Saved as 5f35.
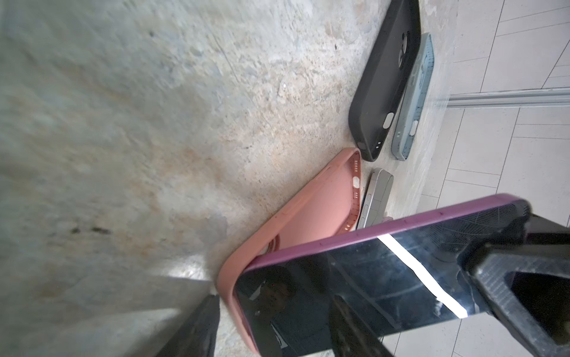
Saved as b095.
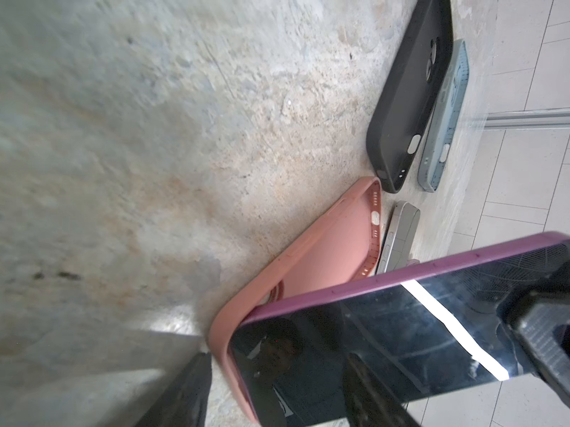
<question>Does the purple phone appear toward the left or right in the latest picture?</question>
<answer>right</answer>
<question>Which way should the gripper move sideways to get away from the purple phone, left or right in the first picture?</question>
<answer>left</answer>
